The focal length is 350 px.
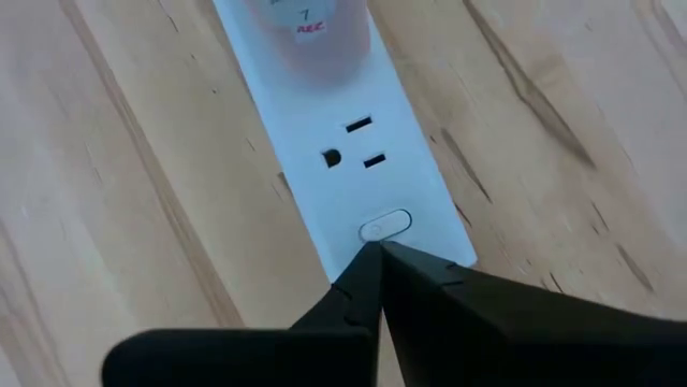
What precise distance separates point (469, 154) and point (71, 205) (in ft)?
0.560

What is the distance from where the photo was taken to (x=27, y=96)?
6.08 inches

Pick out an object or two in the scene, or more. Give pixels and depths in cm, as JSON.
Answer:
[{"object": "pale wooden table", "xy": [128, 194], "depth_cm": 14.8}, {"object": "bare three-hole outlet", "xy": [351, 144], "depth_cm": 10.4}, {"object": "white power strip", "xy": [321, 118], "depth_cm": 10.5}]

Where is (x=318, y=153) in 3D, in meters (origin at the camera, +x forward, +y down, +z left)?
(0.104, -0.013, 0.007)

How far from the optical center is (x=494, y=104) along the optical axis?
0.144 m

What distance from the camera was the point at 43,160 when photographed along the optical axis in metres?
0.151

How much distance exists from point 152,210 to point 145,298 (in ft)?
0.121

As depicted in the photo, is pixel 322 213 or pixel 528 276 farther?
pixel 528 276

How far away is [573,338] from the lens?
0.034 m

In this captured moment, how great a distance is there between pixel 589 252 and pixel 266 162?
0.135 metres

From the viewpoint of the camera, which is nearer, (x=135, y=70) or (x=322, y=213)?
(x=322, y=213)

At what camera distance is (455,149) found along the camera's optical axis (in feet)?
0.469

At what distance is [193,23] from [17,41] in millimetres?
82

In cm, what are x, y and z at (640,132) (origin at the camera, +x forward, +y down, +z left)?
(13.9, -2.5, -12.0)

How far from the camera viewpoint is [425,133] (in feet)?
0.473

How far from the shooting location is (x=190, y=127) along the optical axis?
14.9 centimetres

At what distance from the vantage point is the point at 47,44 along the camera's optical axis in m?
0.156
